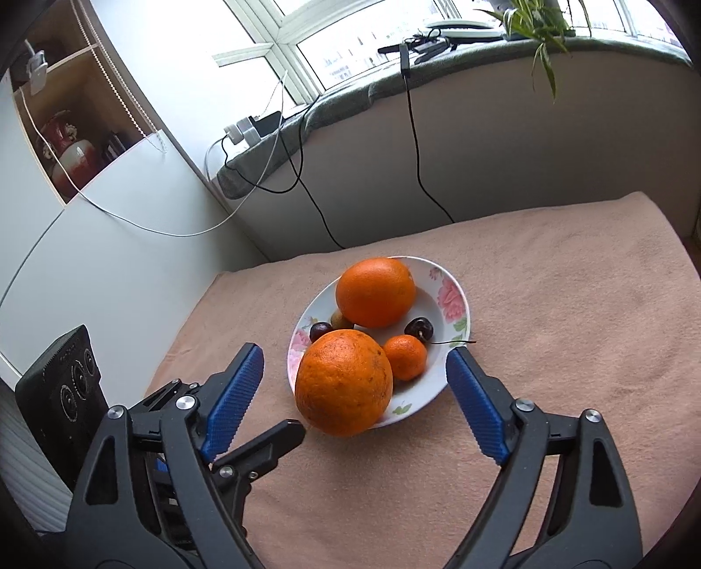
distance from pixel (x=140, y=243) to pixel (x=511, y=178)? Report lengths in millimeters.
In the real scene, pixel (x=140, y=243) and pixel (x=511, y=178) are separated by 713 mm, point to point.
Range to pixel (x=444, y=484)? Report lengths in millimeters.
The distance from the camera to pixel (x=444, y=484) is 138 mm.
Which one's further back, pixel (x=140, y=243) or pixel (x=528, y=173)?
Measured from the camera, the farther of pixel (x=140, y=243) and pixel (x=528, y=173) is pixel (x=140, y=243).
